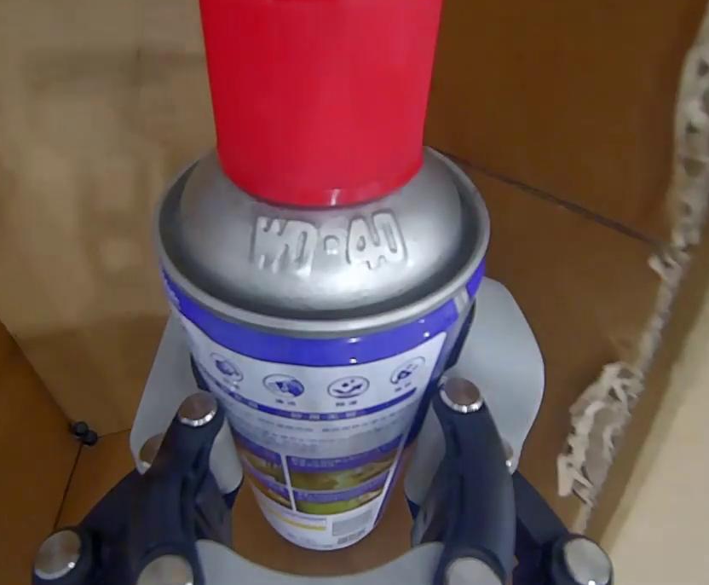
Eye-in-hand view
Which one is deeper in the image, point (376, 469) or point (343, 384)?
point (376, 469)
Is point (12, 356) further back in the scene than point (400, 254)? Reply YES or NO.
YES
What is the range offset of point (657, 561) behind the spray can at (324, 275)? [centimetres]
roughly 6.6cm
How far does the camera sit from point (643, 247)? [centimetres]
roughly 8.6cm
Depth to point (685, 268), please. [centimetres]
roughly 8.0cm
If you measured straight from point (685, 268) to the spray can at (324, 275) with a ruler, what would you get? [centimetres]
roughly 7.2cm
